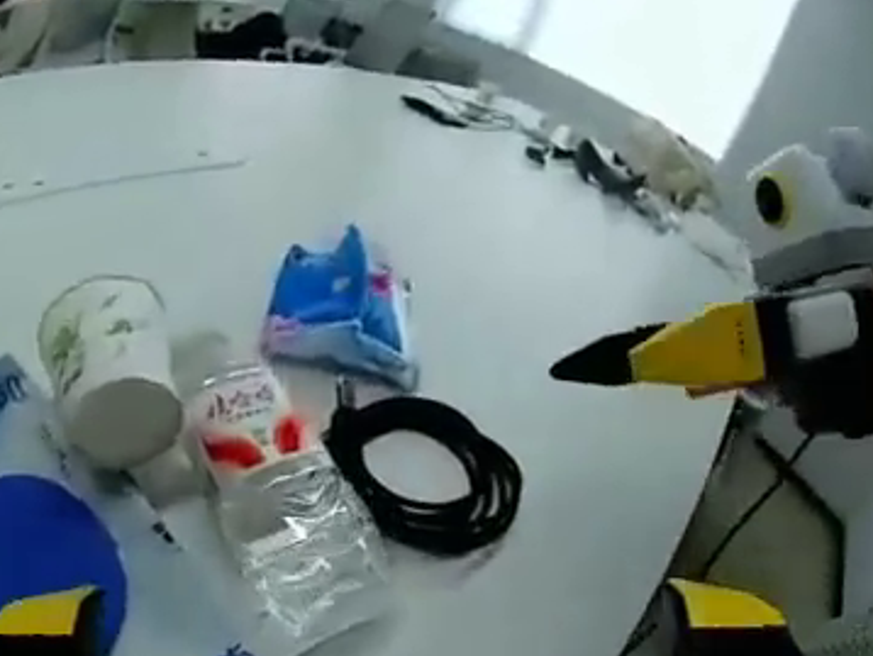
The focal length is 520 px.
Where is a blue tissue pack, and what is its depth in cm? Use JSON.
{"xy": [340, 308], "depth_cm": 35.4}
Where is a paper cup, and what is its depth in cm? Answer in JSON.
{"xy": [113, 369], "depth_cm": 19.8}
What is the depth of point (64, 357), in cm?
20.6
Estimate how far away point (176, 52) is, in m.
2.582
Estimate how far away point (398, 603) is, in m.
0.234
